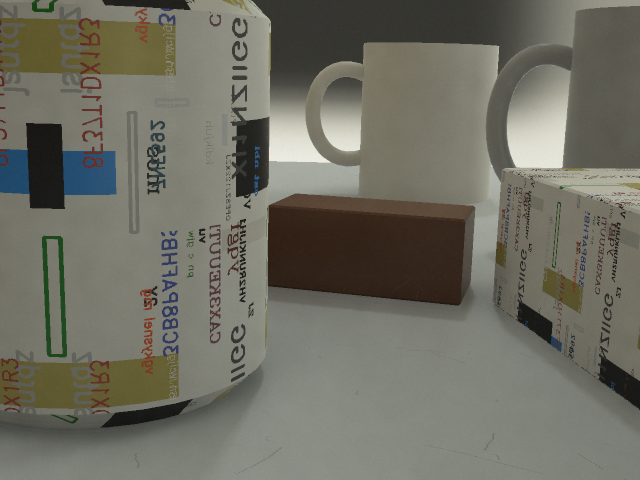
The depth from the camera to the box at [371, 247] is 30.5 centimeters.
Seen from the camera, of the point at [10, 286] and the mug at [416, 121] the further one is the mug at [416, 121].
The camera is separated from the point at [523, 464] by 18.1 centimeters.
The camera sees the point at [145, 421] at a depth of 19.6 centimeters.
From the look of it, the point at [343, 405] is 21.0 centimeters from the camera.
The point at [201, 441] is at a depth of 18.8 centimeters.
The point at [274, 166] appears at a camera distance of 69.4 centimeters.
